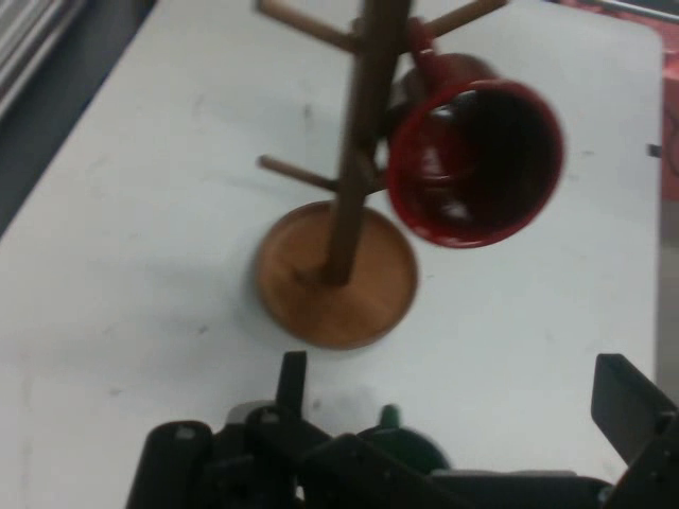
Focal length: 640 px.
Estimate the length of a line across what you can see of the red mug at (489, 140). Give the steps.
Real size ≈ 9.3 cm
Opposite edges: (398, 127), (563, 152)
Size in the image = √((563 − 398)² + (152 − 127)²) = 167 px
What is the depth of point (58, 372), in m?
0.525
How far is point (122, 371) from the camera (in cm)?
53.0
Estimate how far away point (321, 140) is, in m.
0.678
